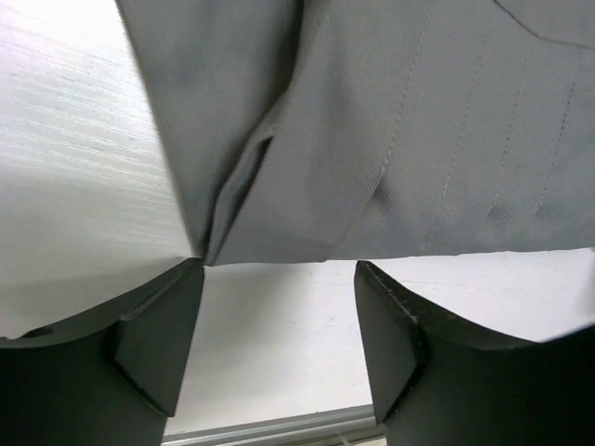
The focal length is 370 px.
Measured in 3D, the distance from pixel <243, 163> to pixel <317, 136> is 3.2 cm.
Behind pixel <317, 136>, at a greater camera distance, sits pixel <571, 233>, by 9.4 cm.
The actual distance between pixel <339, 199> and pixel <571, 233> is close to 18.7 cm.
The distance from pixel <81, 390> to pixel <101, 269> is 8.2 cm.
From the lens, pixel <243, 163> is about 14.4 cm away.
